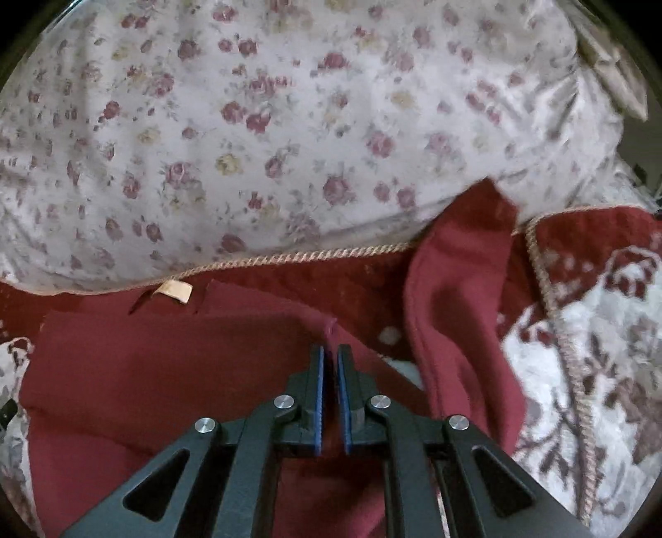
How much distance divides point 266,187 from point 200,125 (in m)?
0.097

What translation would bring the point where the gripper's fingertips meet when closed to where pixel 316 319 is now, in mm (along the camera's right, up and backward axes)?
(-7, 16, -22)

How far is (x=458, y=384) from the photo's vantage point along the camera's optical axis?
0.121m

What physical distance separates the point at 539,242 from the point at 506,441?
0.244 meters

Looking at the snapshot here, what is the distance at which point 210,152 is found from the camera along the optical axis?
19.9 cm

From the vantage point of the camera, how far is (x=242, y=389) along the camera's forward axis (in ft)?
0.444

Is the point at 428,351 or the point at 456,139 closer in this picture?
the point at 428,351

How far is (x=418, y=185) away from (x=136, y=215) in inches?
11.74

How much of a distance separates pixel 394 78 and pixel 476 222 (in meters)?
0.177

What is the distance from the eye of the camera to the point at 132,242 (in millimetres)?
227

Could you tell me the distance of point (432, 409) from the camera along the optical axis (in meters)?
0.113

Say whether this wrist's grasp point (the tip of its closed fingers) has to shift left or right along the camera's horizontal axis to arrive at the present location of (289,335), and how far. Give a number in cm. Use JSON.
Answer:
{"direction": "left", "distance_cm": 2.3}

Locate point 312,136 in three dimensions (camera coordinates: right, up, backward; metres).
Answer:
(-0.013, 0.134, -0.203)

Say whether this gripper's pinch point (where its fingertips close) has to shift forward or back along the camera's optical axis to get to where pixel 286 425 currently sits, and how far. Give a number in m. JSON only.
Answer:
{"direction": "back", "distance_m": 0.060}

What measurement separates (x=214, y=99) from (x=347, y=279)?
0.747ft

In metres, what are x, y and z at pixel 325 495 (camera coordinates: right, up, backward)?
(-0.001, -0.101, -0.091)

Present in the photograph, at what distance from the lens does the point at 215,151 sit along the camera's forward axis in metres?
0.199

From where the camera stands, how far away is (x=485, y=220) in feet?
0.769

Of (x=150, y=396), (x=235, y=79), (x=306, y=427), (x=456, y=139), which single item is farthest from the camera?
(x=456, y=139)

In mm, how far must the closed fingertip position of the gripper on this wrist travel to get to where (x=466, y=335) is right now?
91

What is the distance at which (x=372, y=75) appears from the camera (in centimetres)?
18.9

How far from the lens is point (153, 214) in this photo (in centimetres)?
21.5

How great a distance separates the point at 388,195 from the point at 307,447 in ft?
0.720

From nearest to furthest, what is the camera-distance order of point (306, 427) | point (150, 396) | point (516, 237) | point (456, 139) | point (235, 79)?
1. point (306, 427)
2. point (150, 396)
3. point (235, 79)
4. point (456, 139)
5. point (516, 237)

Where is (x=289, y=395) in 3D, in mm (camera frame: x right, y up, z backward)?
(-12, -36, -78)

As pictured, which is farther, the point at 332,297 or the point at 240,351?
the point at 332,297

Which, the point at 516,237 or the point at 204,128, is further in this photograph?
the point at 516,237
